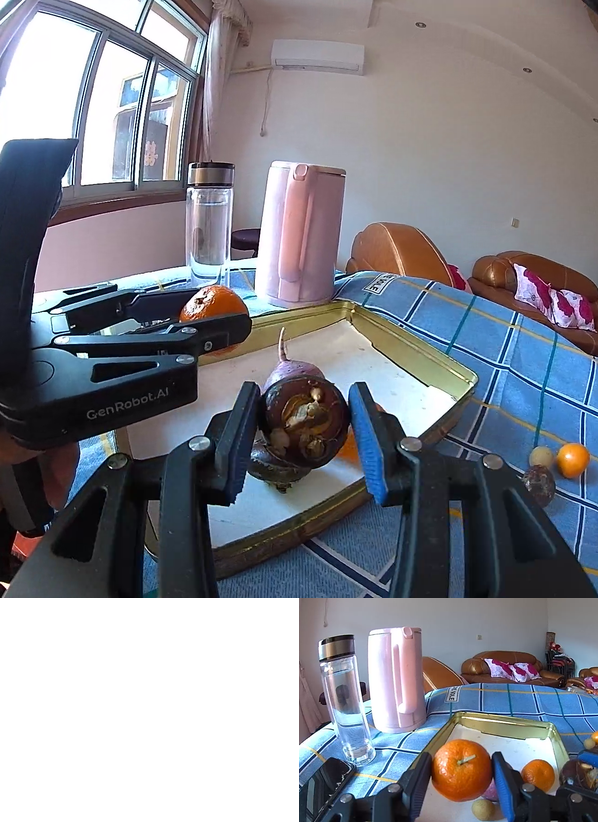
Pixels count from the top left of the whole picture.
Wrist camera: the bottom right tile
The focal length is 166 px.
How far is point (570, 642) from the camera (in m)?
3.372
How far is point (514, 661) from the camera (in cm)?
297.0
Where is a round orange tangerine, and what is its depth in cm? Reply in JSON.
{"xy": [461, 769], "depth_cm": 10.0}
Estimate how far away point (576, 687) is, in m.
2.607
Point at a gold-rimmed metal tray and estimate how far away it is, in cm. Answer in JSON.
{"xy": [504, 725], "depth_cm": 31.3}
